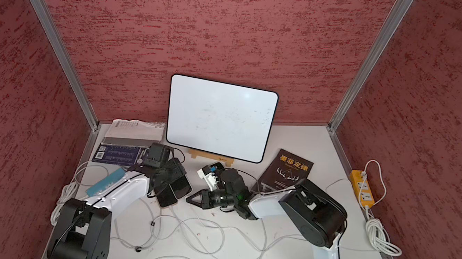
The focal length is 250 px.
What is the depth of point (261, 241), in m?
0.87
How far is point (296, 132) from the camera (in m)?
1.22
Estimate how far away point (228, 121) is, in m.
0.98
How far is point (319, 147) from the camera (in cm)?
115.0
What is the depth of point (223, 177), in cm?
78.8
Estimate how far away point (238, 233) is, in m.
0.89
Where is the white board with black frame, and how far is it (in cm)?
(230, 120), 98.2 cm
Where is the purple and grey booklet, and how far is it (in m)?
(124, 140), 1.119 m
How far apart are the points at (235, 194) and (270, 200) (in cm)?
14.4
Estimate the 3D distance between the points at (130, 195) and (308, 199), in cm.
42.0
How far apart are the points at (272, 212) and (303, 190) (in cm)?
11.0
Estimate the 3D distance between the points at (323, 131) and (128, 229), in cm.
98.5
